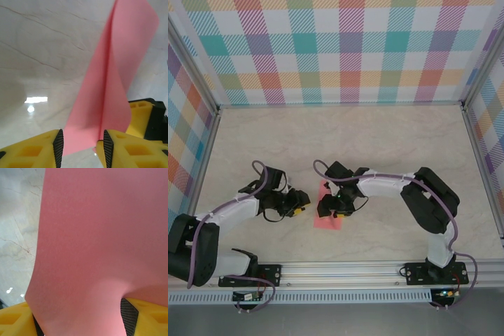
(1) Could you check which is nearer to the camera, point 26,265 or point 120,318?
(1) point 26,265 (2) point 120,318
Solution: 2
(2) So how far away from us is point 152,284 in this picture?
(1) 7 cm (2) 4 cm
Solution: 1
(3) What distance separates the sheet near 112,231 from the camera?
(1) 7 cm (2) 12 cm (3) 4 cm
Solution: 1
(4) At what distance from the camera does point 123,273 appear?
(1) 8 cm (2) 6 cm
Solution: 1
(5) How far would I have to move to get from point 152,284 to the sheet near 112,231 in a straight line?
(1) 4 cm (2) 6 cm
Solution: 1
